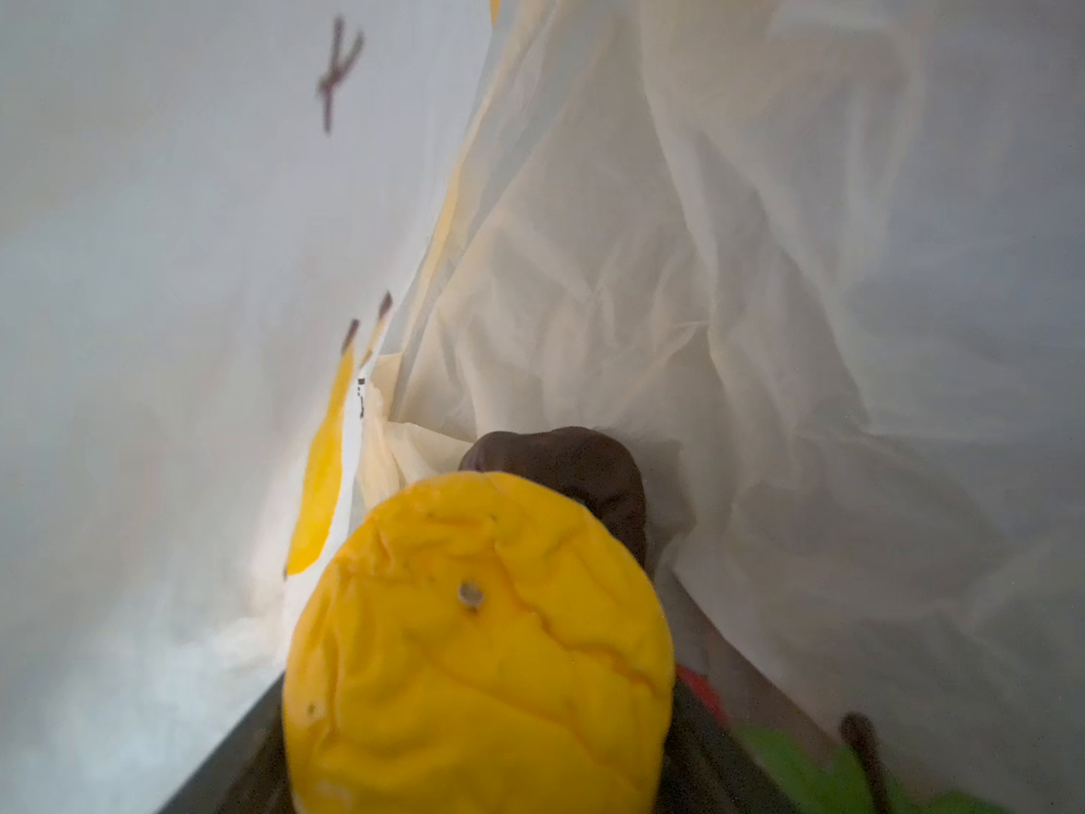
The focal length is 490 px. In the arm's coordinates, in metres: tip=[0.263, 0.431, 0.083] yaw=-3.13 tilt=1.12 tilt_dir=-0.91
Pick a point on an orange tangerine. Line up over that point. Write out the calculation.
Orange tangerine: at (473, 664)
Going straight down, the gripper lands at: (484, 702)
Gap right in the image ≈ 0.021 m (measured in the arm's xy plane; from this camera angle, the point appears left of the landing spot)
Gap up in the image ≈ 0.010 m
Image right, in the arm's axes = (cos(yaw), sin(yaw)) = (cos(-3.13), sin(-3.13)) = (-1.000, -0.012)
Image up, in the arm's axes = (-sin(yaw), cos(yaw)) = (0.012, -1.000)
Move = gap right × image right + gap up × image up = 0.021 × (-1.000, -0.012) + 0.010 × (0.012, -1.000) = (-0.021, -0.010) m
Target = tip + move = (0.263, 0.431) + (-0.021, -0.010) = (0.242, 0.421) m
Length of the move = √((-0.021)² + (-0.010)²) = 0.023 m
Lined up before the move (within 0.02 m)? 0.023 ≥ 0.02, so no
